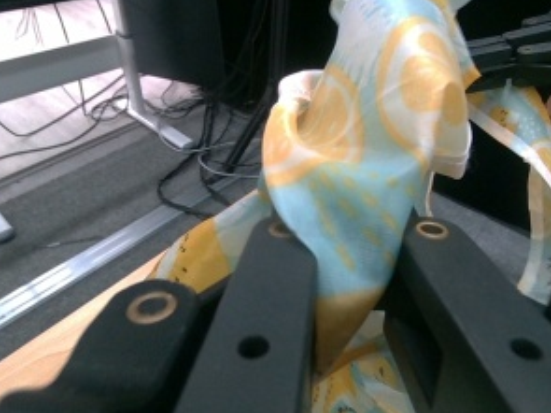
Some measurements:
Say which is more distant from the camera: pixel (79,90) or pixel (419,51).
pixel (79,90)
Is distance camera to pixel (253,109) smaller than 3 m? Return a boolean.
true
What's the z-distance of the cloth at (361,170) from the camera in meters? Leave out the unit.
0.08
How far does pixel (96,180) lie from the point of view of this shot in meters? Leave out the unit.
1.66
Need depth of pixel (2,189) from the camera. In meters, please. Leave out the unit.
1.57
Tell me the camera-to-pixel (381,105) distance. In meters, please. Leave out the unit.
0.09
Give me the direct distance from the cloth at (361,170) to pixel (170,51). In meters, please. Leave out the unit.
2.17
